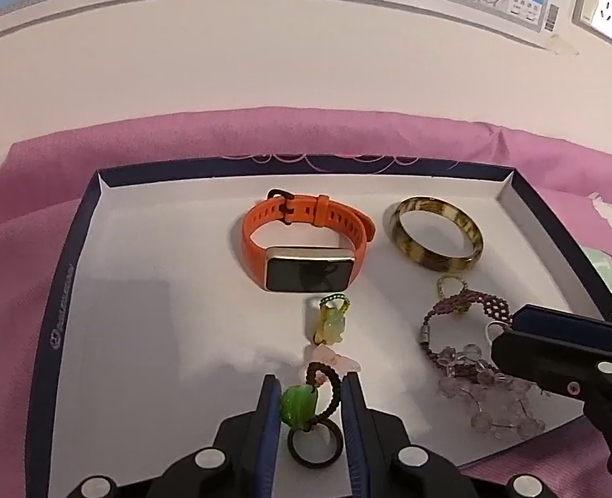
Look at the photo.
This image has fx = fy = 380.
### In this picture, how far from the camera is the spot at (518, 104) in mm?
Estimated at 319 mm.

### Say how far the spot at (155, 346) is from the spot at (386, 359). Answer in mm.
approx 106 mm

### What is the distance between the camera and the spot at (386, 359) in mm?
About 167 mm from the camera.

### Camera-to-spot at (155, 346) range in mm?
Roughly 157 mm from the viewpoint.

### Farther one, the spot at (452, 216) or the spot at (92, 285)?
The spot at (452, 216), I'd say.

